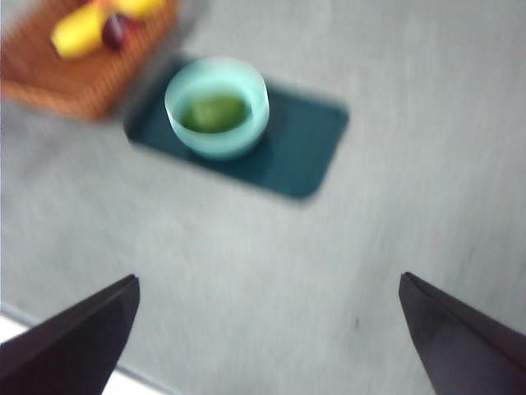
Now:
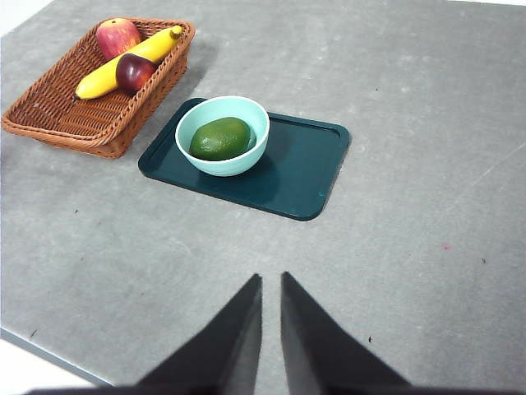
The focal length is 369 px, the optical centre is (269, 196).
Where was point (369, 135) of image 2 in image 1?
[368, 111]
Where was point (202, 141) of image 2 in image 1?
[194, 112]
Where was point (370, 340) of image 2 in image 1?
[357, 321]
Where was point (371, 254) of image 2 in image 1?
[364, 239]
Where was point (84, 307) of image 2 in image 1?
[72, 281]
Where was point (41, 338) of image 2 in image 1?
[28, 308]
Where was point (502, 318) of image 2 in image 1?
[484, 308]
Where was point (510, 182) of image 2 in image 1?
[504, 171]
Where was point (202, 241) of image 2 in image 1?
[194, 217]
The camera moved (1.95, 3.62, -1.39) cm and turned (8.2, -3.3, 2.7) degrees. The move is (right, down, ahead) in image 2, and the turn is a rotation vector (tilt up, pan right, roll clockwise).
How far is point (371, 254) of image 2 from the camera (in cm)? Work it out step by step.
Match in image 1: (364, 239)
Lens distortion: small
Without the rotation = (364, 239) rotated by (-8.2, 3.3, -2.7) degrees = (393, 290)
Disparity in y = 290 - 254 = 36 px
Pixels from centre = 290 - 196 = 94 px
Depth = (focal length * move down - pixels from centre * move ahead) / disparity = (369 * 3.62 - 94 * (-1.39)) / 36 = (1335.78 - (-130.66)) / 36 = 1466.44 / 36 = 40.7 cm
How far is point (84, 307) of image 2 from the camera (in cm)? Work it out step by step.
Match in image 1: (72, 281)
Lens distortion: small
Without the rotation = (72, 281) rotated by (-8.2, 3.3, -2.7) degrees = (96, 345)
Disparity in y = 345 - 307 = 38 px
Pixels from centre = 345 - 196 = 149 px
Depth = (focal length * move down - pixels from centre * move ahead) / disparity = (369 * 3.62 - 149 * (-1.39)) / 38 = (1335.78 - (-207.11)) / 38 = 1542.89 / 38 = 40.6 cm
